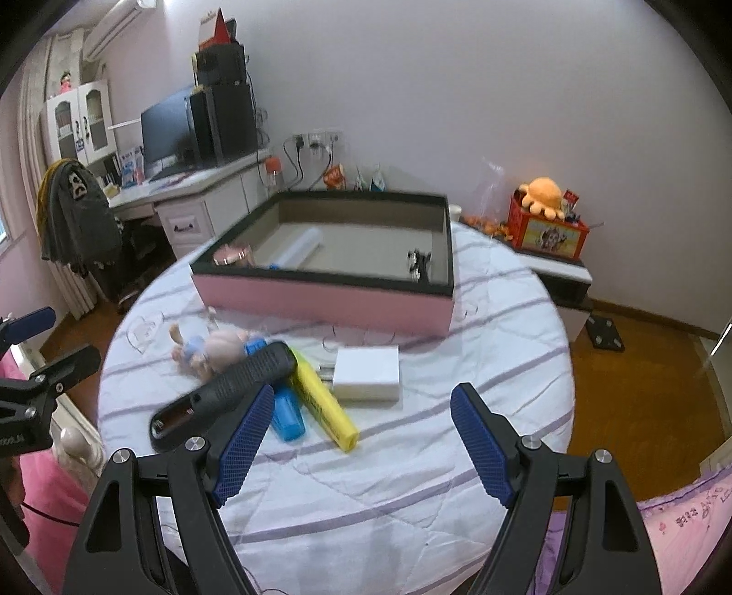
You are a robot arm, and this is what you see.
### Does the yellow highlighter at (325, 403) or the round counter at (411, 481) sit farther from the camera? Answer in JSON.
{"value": "yellow highlighter"}

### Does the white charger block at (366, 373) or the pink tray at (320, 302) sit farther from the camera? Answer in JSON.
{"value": "pink tray"}

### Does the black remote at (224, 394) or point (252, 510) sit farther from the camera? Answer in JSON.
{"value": "black remote at (224, 394)"}

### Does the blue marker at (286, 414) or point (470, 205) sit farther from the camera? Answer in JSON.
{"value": "point (470, 205)"}

